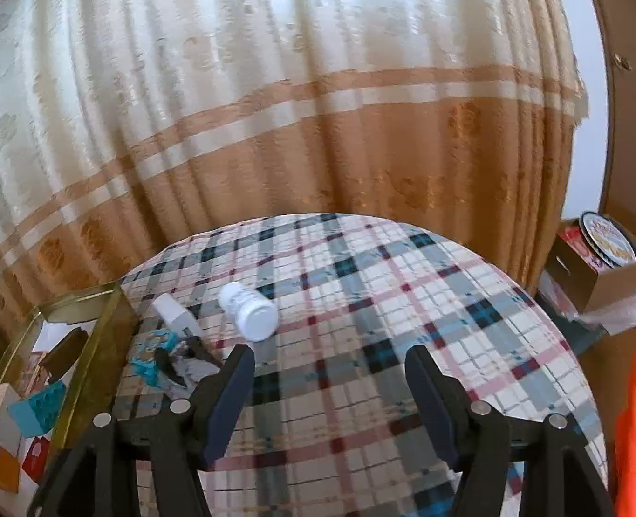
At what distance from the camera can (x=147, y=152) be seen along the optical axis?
0.385m

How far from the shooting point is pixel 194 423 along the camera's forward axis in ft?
0.217

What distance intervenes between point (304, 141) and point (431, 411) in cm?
37.6

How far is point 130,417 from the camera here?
0.563 feet

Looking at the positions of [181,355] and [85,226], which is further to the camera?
[85,226]

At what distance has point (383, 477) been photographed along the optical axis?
112 millimetres

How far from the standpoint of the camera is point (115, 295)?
0.809ft

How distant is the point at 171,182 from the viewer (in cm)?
41.9

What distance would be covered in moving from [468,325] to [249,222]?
324mm

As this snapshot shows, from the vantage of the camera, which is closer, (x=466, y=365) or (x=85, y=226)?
(x=466, y=365)

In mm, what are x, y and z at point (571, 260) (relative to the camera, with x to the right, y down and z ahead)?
(680, -7, 544)

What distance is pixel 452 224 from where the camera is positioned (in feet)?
1.972

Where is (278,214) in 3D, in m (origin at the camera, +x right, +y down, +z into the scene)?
(-0.063, -0.070, 0.450)

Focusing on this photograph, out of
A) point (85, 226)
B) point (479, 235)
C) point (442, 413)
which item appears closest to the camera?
point (442, 413)

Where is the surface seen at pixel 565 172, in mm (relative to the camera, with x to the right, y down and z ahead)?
(554, -206, 444)

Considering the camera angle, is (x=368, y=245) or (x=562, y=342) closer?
(x=562, y=342)

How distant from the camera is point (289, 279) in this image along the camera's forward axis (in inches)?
11.02

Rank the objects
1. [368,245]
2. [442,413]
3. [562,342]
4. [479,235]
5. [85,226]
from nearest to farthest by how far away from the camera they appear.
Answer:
[442,413]
[562,342]
[368,245]
[85,226]
[479,235]

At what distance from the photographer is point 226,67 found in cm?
33.7

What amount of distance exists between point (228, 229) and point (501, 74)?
1.773 feet

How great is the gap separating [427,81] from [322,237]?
353mm

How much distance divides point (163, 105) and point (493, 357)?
50.1 cm

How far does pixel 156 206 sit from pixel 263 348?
0.366m
